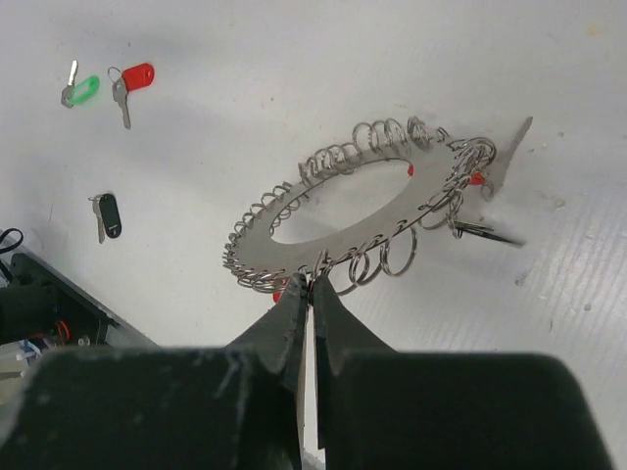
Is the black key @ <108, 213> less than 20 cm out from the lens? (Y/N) N
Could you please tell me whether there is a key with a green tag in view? Yes, there is a key with a green tag.
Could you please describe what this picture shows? A dark gripper reaches over a pale surface towards a flat metal ring with wire coiled around it, with a few tagged keys lying off to the left.
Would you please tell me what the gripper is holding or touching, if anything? Apparently the edge of the wire-coiled metal ring
